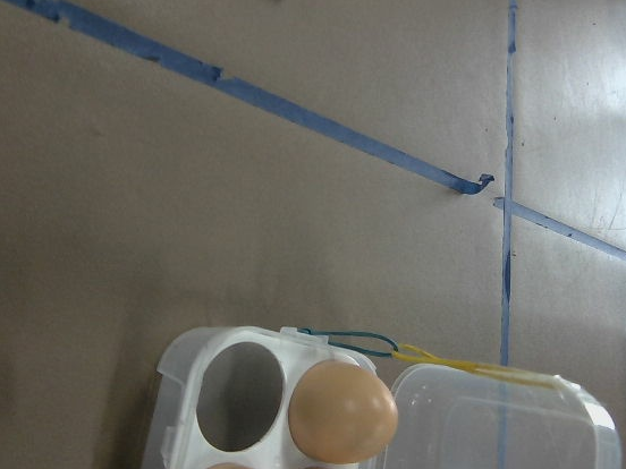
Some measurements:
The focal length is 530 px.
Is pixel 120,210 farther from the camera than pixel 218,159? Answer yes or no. No.
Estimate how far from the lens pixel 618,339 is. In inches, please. Approx. 22.6 in.
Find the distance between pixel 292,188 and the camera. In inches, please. Approx. 10.8 in.
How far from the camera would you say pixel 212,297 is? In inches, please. Approx. 9.4 in.
